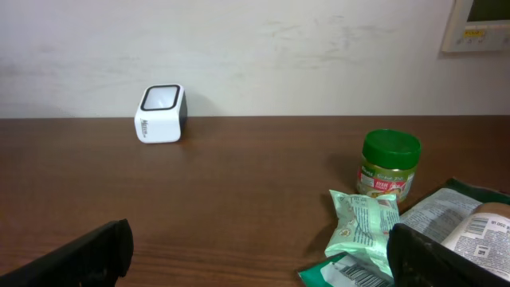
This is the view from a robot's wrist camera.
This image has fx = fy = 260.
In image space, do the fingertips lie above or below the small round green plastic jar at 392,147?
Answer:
Below
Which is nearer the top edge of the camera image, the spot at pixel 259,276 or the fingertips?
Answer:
The fingertips
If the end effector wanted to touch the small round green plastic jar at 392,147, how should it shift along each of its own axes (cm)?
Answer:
right by 16.9 / down by 6.5 / forward by 21.2
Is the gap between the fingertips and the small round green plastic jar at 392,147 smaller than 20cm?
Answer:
No
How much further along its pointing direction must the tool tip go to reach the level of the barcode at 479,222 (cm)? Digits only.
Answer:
12.3
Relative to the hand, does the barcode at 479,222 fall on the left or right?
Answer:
right
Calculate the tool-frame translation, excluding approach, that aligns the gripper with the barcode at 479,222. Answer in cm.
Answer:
right by 21.8 / down by 10.2
